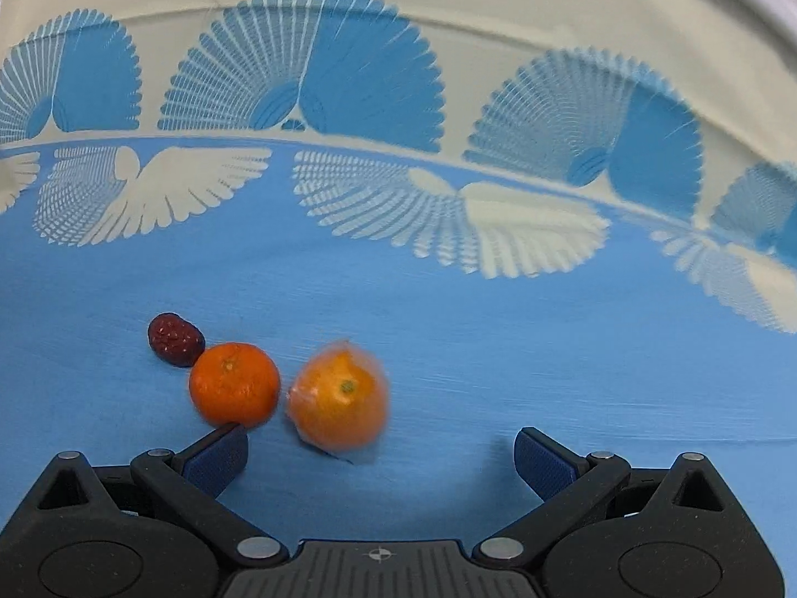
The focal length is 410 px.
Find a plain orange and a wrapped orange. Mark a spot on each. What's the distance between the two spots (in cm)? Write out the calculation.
Plain orange: at (235, 384), depth ~ 14.9 cm
Wrapped orange: at (339, 396), depth ~ 13.7 cm
Gap across the image ~ 4.2 cm
Depth gap = 14.9 - 13.7 = 1.2 cm
Straight-line distance = sqrt(gap across the image**2 + depth gap**2) = sqrt(4.2**2 + 1.2**2) = 4.4 cm
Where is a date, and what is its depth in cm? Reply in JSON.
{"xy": [176, 340], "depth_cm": 17.4}
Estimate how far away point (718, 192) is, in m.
0.331
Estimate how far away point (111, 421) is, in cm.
15.0
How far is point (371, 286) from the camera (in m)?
0.227
